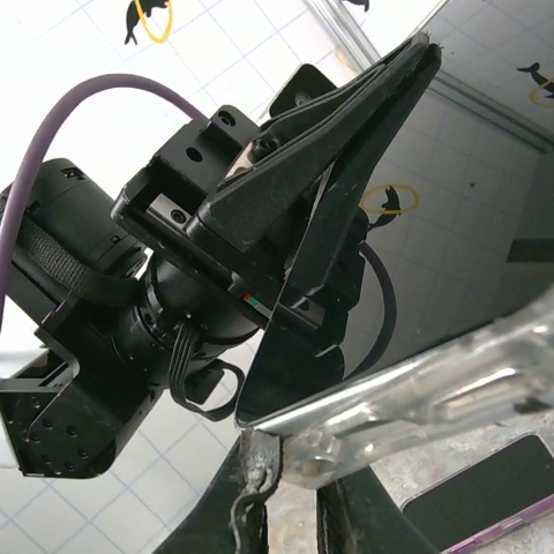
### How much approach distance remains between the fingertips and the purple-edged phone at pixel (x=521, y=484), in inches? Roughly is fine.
It's 7in.

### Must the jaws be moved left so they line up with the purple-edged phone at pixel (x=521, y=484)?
Nope

